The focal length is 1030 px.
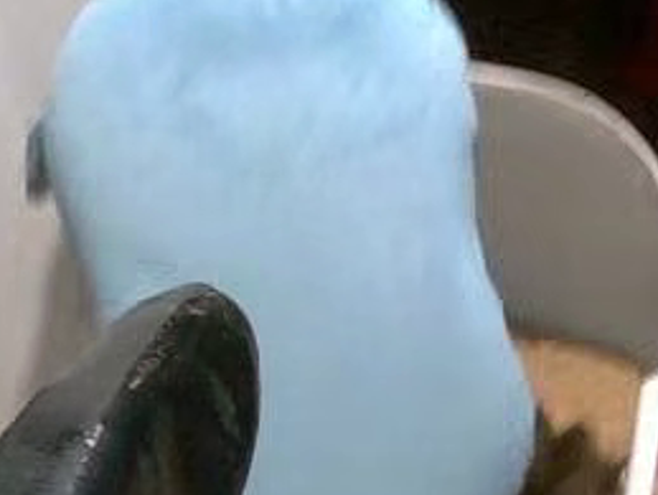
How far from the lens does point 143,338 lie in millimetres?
86

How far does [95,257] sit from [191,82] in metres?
0.128

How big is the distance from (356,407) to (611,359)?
0.187 metres

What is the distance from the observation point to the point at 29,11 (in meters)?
0.787

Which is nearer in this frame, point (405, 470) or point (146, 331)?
point (146, 331)

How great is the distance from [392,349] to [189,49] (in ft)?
0.752

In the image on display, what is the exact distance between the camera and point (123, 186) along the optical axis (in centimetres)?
66.8

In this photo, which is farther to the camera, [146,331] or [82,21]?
[82,21]

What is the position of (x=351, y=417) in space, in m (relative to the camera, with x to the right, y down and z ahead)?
(0.015, 0.108, 0.651)

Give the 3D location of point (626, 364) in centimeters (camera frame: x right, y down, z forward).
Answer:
(20.7, 8.1, 69.8)

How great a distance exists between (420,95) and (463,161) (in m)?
0.051

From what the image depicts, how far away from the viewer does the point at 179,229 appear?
0.662 meters

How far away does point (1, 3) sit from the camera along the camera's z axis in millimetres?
786

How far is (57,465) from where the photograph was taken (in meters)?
0.068

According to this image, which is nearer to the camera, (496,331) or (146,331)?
(146,331)

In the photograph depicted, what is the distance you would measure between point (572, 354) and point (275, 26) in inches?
11.98

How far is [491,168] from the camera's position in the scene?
2.322 feet

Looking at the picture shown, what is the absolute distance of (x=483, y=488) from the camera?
65.0 centimetres

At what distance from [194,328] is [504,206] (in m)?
0.631

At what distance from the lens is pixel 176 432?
0.263 ft

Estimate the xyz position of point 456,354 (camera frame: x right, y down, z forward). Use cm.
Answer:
(8.1, 6.8, 64.8)
